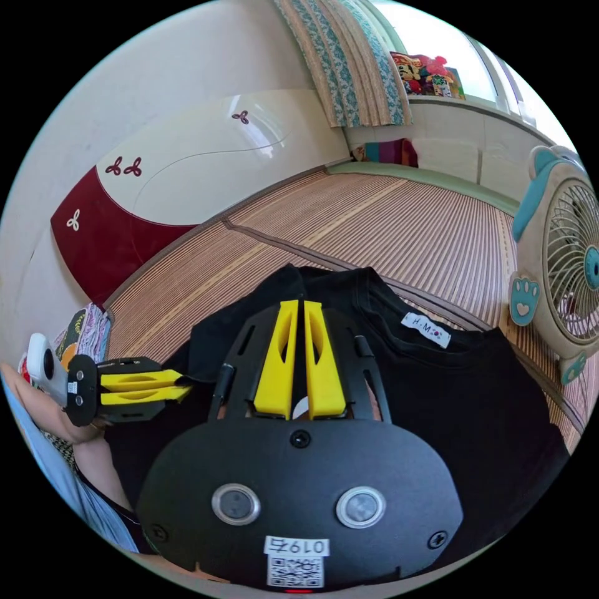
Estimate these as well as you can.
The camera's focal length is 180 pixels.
The range from the camera to the surface at (330, 191) is 792 mm.
The segment joining the surface at (357, 316) and the surface at (172, 292) has a length of 675 mm.
Measured from the camera, the surface at (192, 417) is 232 mm away.
Comparing the surface at (213, 228) with the surface at (172, 292), the nearer to the camera is the surface at (172, 292).
From where the picture was taken, the surface at (323, 157) is about 1068 mm away.
Looking at the surface at (302, 150) and the surface at (357, 316), what sits nearer the lens is the surface at (357, 316).
The distance separating the surface at (330, 191) and the surface at (323, 157) is roughly 603 mm.
